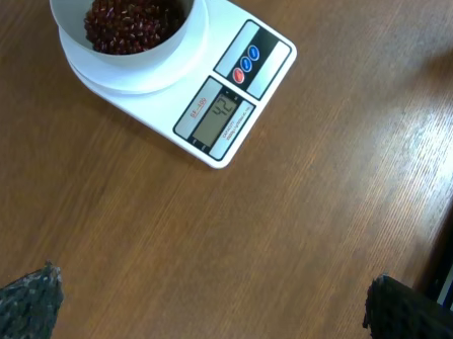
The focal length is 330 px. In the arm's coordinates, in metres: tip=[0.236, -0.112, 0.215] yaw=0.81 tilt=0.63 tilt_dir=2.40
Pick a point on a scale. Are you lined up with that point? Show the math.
Scale: at (197, 94)
Where the gripper would land if it went straight down: (222, 250)
Gap right in the picture: about -0.025 m
Gap up in the picture: about 0.150 m
Picture right, in the arm's axes = (cos(yaw), sin(yaw)) = (cos(0.81), sin(0.81)) = (0.689, 0.724)
Picture up, in the arm's axes = (-sin(yaw), cos(yaw)) = (-0.724, 0.689)
Move = gap right * picture right + gap up * picture up = -0.025 * (0.689, 0.724) + 0.150 * (-0.724, 0.689) = (-0.126, 0.085) m
Target = tip + move = (0.236, -0.112) + (-0.126, 0.085) = (0.110, -0.027) m
Length of the move = sqrt((-0.126)^2 + 0.085^2) = 0.152 m
Lined up (within 0.02 m)? 0.152 >= 0.02, so no
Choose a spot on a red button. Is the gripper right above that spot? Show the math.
Red button: at (237, 73)
Where the gripper would land if it went straight down: (222, 250)
Gap right in the picture: about 0.014 m
Gap up in the picture: about 0.174 m
Picture right, in the arm's axes = (cos(yaw), sin(yaw)) = (cos(0.81), sin(0.81)) = (0.689, 0.724)
Picture up, in the arm's axes = (-sin(yaw), cos(yaw)) = (-0.724, 0.689)
Move = gap right * picture right + gap up * picture up = 0.014 * (0.689, 0.724) + 0.174 * (-0.724, 0.689) = (-0.116, 0.130) m
Target = tip + move = (0.236, -0.112) + (-0.116, 0.130) = (0.120, 0.018) m
Length of the move = sqrt((-0.116)^2 + 0.130^2) = 0.174 m
Lined up (within 0.02 m)? 0.174 >= 0.02, so no
